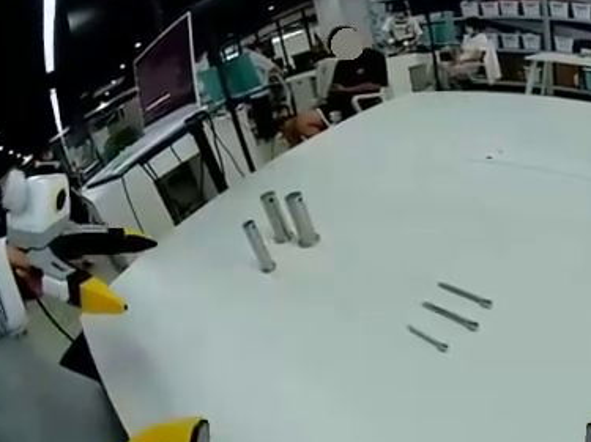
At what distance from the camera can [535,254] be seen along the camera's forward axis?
0.822 feet

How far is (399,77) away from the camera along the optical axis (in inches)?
126.74

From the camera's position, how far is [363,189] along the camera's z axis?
0.481 m

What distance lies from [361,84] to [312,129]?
52.7cm

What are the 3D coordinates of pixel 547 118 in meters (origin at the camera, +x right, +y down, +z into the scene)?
(0.536, -0.262, 0.570)

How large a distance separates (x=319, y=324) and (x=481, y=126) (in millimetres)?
560

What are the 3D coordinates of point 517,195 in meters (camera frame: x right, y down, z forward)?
(0.265, -0.041, 0.343)

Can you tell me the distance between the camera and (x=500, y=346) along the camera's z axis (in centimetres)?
18.8

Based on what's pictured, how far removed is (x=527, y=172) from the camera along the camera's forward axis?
38.6 centimetres

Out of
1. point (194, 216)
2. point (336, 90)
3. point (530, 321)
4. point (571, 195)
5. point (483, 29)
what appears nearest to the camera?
point (530, 321)

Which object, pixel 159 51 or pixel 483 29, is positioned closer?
pixel 159 51

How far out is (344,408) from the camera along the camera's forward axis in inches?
7.79

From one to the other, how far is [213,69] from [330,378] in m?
2.019

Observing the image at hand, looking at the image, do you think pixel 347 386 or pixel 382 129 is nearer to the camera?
pixel 347 386

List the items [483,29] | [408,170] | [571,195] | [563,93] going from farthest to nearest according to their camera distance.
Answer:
1. [483,29]
2. [563,93]
3. [408,170]
4. [571,195]

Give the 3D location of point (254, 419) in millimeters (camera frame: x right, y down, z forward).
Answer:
(-38, 142, 215)

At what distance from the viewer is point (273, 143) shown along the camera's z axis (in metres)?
2.548

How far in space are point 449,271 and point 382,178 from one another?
24.5 cm

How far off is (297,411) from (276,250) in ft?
0.738

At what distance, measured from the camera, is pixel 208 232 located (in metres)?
0.545

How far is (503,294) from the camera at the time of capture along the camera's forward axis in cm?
22.6

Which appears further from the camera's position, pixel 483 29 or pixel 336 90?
pixel 483 29

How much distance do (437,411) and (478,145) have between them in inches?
19.13
